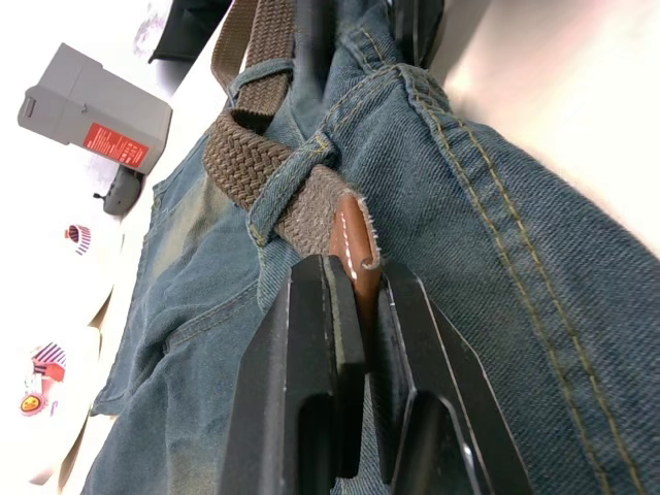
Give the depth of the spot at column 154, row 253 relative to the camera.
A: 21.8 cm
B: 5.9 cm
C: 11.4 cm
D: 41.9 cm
D
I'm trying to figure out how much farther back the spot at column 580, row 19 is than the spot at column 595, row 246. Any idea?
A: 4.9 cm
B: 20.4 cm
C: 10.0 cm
A
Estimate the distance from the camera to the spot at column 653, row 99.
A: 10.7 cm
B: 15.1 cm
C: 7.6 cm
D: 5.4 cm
A
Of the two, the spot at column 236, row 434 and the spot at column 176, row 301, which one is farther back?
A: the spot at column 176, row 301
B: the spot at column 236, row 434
A
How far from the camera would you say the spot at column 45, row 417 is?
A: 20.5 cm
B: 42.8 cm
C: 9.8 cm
B
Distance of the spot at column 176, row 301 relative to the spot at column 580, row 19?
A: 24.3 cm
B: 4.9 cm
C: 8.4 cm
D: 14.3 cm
A
